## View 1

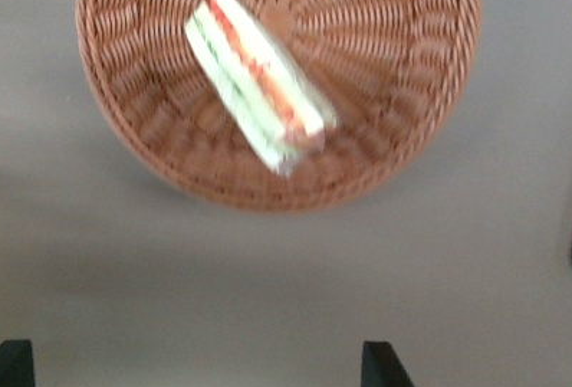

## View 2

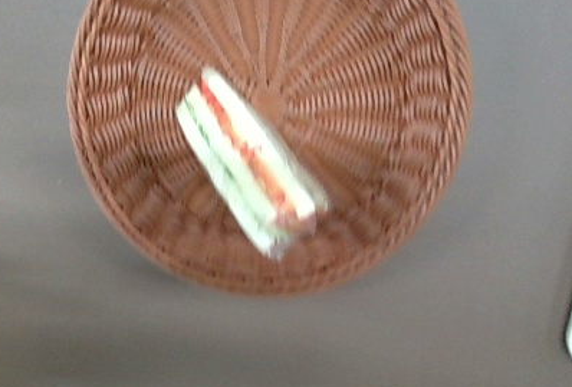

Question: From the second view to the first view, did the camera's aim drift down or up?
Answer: down

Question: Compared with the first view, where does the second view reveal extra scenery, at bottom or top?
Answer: top

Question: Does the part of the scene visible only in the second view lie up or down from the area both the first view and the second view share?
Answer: up

